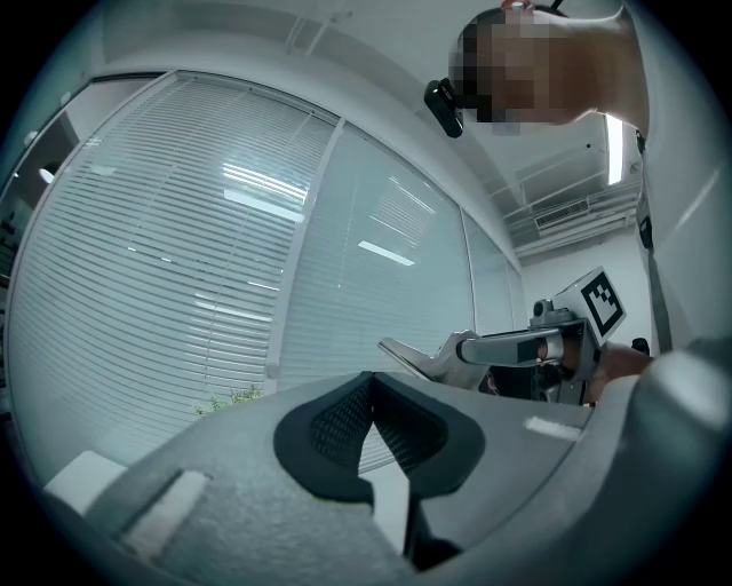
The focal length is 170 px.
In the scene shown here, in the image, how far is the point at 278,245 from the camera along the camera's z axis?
18.56 inches

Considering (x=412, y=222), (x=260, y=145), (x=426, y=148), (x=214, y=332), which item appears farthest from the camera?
(x=426, y=148)

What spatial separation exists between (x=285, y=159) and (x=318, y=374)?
766 mm

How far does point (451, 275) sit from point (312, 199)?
797 millimetres

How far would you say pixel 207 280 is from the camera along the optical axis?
350 mm

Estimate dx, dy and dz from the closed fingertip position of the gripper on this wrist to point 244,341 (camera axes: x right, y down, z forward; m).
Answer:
(-0.318, 0.074, 0.265)

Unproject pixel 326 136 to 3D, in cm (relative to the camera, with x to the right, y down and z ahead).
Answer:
(-19.4, -74.6, 65.6)

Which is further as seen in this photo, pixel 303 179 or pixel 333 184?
pixel 333 184

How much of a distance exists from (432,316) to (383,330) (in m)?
0.289

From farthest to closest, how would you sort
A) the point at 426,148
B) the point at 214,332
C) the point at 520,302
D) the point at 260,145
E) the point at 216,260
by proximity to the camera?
1. the point at 520,302
2. the point at 426,148
3. the point at 260,145
4. the point at 216,260
5. the point at 214,332

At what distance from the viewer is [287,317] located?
44.9 centimetres

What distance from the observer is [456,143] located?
1555 millimetres

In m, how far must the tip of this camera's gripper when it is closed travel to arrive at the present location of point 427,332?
0.674

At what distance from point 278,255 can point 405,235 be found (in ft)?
1.836

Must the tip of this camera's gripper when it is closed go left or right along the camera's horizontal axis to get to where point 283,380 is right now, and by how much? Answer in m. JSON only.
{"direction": "left", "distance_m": 0.231}

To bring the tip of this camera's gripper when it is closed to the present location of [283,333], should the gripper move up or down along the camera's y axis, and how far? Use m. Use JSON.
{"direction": "down", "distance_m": 0.058}

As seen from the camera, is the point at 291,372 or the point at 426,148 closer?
the point at 291,372

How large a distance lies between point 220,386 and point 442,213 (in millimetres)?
1337

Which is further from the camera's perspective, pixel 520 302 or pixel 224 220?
pixel 520 302

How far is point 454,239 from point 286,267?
102.4 cm

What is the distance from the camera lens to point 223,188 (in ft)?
1.304

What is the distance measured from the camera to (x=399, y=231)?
0.760 m

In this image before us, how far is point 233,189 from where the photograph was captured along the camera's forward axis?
1.367 ft

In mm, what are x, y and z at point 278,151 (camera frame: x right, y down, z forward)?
(-342, -542, 517)

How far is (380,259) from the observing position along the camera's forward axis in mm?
665

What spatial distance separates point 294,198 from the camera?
52.5cm

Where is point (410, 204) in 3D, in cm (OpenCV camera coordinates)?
(23.1, -46.8, 85.5)
